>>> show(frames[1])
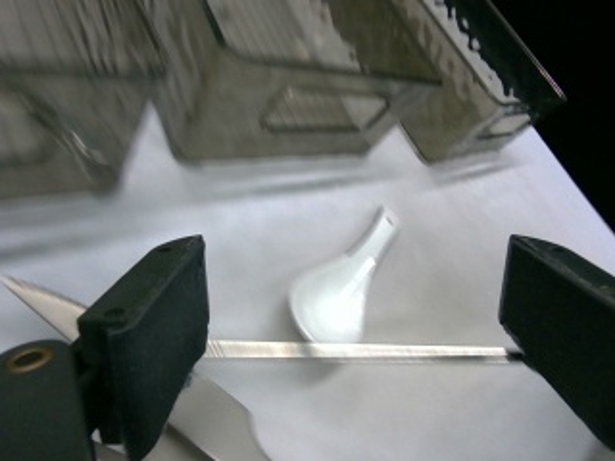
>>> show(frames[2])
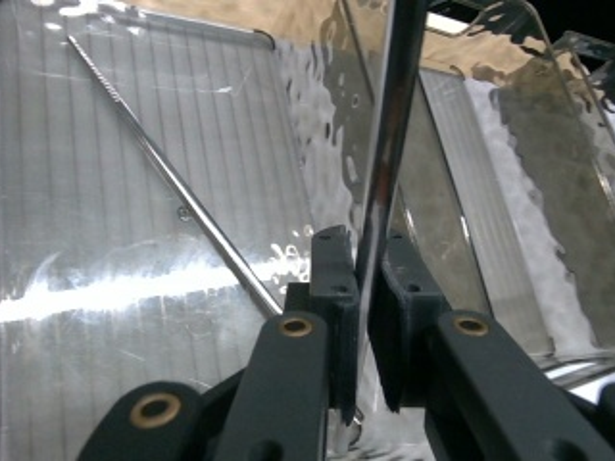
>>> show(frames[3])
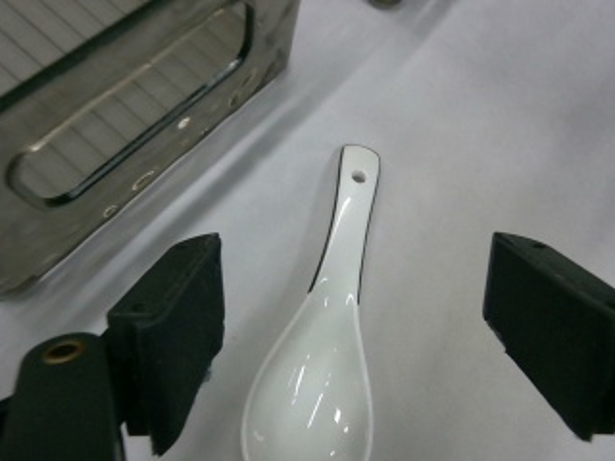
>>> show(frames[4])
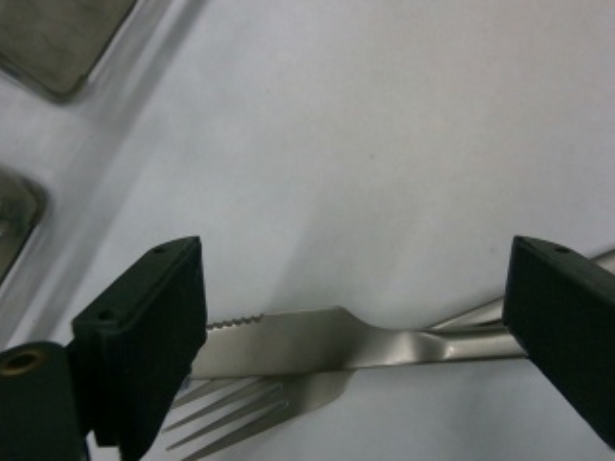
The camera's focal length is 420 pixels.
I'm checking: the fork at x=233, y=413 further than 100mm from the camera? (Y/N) Y
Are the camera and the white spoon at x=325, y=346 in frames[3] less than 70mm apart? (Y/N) N
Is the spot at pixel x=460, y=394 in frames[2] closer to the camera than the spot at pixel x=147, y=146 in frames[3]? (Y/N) Y
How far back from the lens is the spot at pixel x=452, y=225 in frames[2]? ~195mm
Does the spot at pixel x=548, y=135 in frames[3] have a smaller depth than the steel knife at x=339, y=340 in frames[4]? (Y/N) N
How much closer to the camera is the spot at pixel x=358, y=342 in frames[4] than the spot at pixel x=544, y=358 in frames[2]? 161mm
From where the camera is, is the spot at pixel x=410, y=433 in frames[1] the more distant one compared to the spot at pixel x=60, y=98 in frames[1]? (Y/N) Y
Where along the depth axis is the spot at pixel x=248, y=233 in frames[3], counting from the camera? ~164mm
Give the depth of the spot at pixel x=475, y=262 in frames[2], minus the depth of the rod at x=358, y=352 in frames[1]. -34mm
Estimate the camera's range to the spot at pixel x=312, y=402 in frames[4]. ~143mm
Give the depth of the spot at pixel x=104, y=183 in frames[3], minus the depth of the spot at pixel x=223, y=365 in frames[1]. -47mm
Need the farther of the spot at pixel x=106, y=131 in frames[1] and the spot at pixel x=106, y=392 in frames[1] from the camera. the spot at pixel x=106, y=131 in frames[1]
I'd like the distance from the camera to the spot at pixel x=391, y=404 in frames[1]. ~214mm
